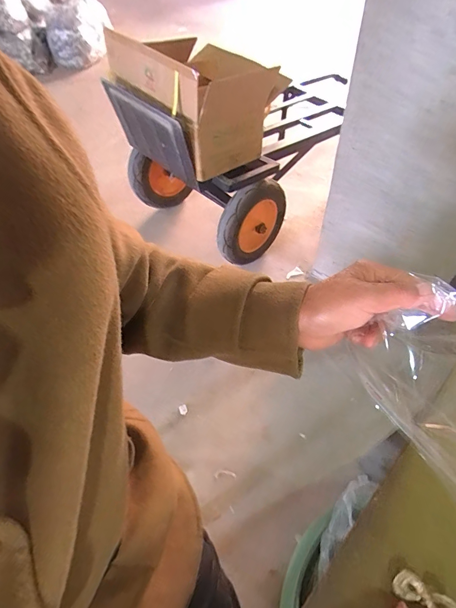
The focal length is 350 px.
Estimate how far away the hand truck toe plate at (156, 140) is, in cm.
102.8
